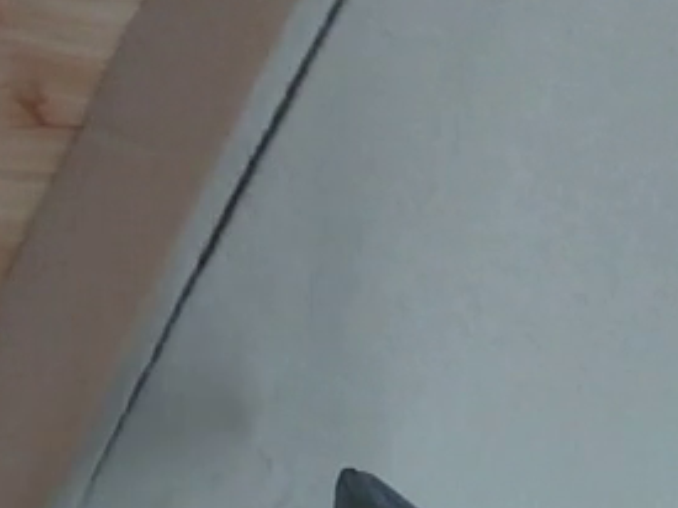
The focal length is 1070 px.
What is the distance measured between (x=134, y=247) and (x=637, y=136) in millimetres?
88

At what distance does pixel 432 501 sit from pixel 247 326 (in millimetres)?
52

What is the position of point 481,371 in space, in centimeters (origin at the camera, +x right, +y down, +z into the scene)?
(2.4, 2.0, 18.7)

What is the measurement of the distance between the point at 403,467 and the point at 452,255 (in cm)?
3.7

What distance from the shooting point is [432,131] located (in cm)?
17.1

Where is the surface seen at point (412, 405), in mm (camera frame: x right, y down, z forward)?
(12, 25, 181)

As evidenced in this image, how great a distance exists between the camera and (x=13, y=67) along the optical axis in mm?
193

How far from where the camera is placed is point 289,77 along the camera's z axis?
15.6 cm

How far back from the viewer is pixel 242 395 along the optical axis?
163 millimetres

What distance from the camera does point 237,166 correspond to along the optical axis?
0.507ft

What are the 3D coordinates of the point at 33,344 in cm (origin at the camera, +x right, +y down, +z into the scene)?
(-5.2, 1.5, 17.6)

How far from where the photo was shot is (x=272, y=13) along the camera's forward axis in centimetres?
15.9

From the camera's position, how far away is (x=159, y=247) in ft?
0.509

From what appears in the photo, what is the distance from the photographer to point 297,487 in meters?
0.172

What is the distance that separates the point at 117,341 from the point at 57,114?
0.064 metres

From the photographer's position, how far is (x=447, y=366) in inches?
7.20
